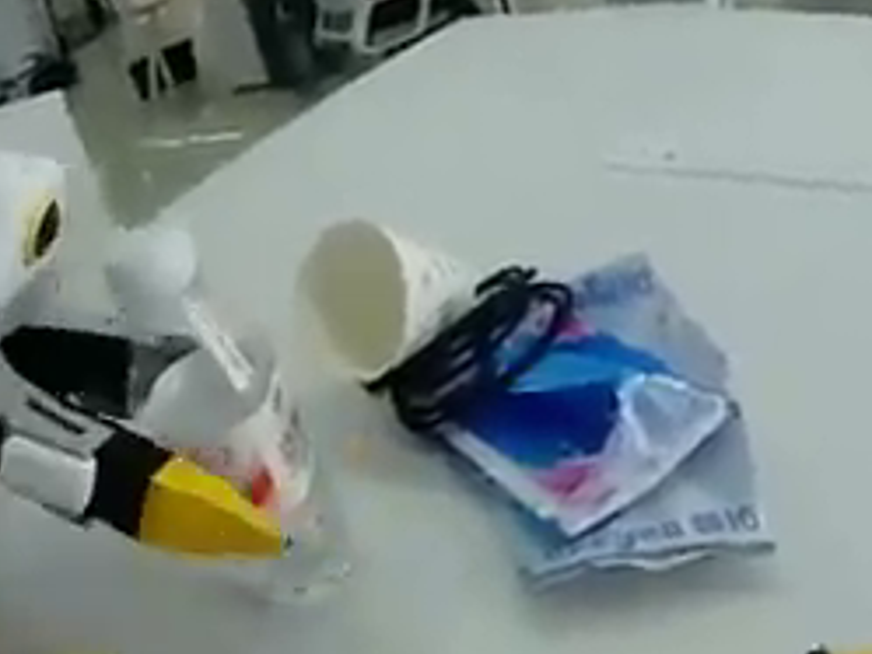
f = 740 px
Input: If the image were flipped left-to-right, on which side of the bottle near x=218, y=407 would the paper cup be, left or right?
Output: left
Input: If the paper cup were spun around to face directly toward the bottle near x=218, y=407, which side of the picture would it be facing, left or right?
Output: left
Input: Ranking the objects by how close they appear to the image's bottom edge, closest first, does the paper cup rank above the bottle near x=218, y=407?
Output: no
